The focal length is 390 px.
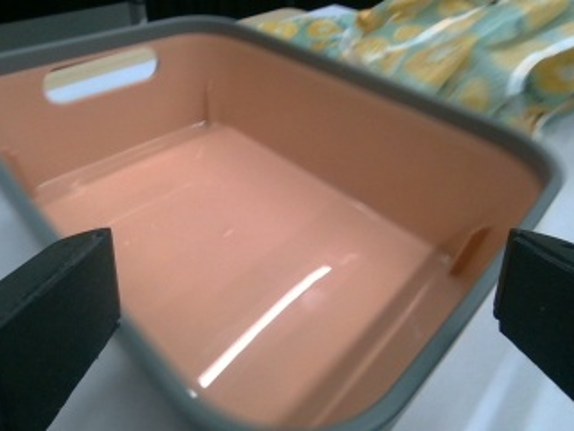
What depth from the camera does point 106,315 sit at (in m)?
0.08

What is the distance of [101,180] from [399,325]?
0.707 ft

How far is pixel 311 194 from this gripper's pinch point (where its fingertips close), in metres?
0.16

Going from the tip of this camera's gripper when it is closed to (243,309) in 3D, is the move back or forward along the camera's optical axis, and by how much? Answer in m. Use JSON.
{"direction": "forward", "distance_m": 0.088}

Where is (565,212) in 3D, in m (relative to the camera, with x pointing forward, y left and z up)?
(0.287, -0.200, 0.002)

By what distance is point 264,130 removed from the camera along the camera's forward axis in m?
0.31

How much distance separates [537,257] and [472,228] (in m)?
0.15

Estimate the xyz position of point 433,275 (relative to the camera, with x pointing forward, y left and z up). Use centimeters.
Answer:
(23.0, -8.5, -3.5)

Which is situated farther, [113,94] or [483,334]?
[113,94]

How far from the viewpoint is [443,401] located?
0.17 m

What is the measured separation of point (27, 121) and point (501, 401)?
30.5cm

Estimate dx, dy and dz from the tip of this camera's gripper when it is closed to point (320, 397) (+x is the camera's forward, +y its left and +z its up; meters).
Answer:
(0.059, -0.009, -0.074)

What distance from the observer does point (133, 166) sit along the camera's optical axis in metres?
0.28

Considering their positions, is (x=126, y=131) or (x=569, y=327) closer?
(x=569, y=327)

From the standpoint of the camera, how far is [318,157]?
0.916 feet

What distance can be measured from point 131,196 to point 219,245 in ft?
0.25

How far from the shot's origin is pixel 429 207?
0.774 ft

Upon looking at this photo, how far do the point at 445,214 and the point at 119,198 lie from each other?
206 millimetres

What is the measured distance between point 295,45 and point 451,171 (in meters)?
0.13

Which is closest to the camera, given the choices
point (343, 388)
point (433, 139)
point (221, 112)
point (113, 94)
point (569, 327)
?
point (569, 327)

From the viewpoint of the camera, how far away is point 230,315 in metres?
0.20

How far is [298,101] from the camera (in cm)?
27.1

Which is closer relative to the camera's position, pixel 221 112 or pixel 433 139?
pixel 433 139

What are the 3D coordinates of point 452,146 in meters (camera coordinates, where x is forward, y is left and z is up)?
(0.211, -0.088, 0.037)

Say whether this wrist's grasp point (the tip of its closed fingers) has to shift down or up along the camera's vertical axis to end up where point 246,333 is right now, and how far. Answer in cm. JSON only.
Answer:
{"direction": "down", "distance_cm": 5.2}

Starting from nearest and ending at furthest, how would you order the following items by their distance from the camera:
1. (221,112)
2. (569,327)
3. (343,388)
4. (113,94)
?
(569,327) → (343,388) → (113,94) → (221,112)

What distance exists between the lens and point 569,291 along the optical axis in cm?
7.1
